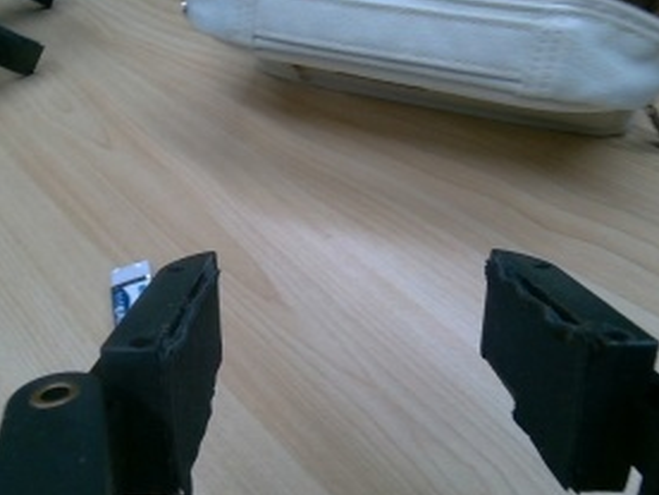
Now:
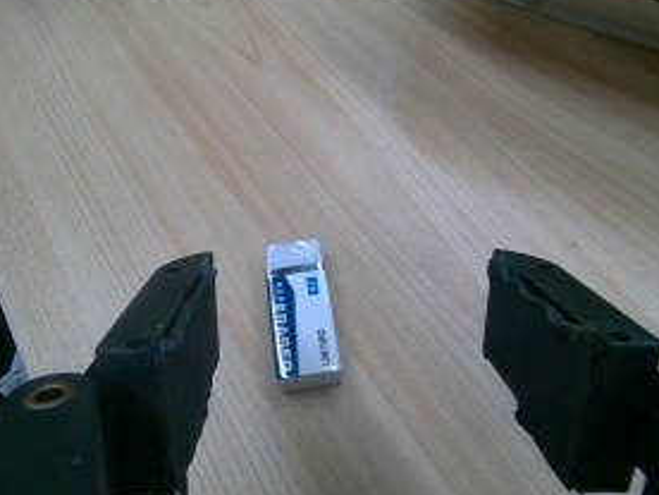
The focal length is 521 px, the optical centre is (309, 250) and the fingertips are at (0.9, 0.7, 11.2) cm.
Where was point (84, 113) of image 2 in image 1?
out of view
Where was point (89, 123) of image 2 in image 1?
out of view
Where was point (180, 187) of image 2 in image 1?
[53, 245]
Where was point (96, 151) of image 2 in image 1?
out of view
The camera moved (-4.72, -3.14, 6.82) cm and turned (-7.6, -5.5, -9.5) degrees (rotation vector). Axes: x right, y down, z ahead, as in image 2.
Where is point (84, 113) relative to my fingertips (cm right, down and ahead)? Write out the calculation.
In image 1: out of view, so can't triangulate
Depth ≈ 20.6 cm
Right of the camera = (x - centre x) × depth / focal length = (84 - 309) × 20.6 / 521 = -8.9 cm
Down from the camera = (y - centre y) × depth / focal length = (113 - 250) × 20.6 / 521 = -5.4 cm
From the fingertips = (right, down, depth) - fingertips = (-8.9, -5.4, 20.6) - (0.9, 0.7, 11.2) = (-9.8, -6.1, 9.4) cm
Between the fingers? no
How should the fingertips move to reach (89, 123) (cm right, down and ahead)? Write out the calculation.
In image 1: out of view, so can't triangulate
Depth ≈ 20.3 cm
Right of the camera = (x - centre x) × depth / focal length = (89 - 309) × 20.3 / 521 = -8.6 cm
Down from the camera = (y - centre y) × depth / focal length = (123 - 250) × 20.3 / 521 = -4.9 cm
From the fingertips = (right, down, depth) - fingertips = (-8.6, -4.9, 20.3) - (0.9, 0.7, 11.2) = (-9.5, -5.6, 9.1) cm
Between the fingers? no
